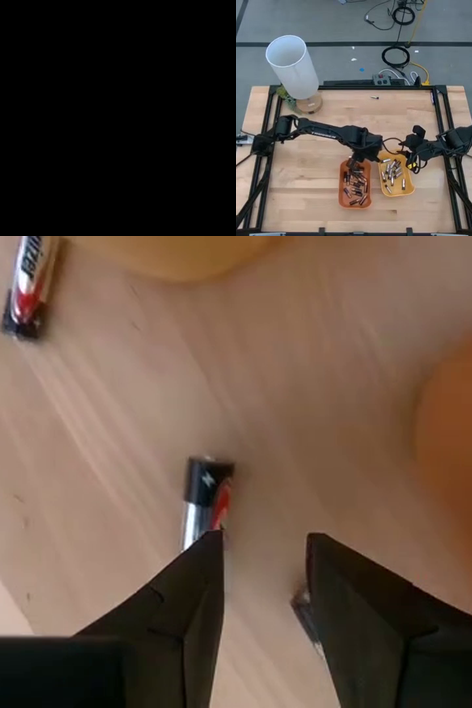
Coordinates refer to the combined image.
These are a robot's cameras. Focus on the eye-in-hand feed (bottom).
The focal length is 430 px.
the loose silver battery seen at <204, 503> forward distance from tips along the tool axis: 0.018 m
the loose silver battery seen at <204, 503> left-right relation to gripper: Left
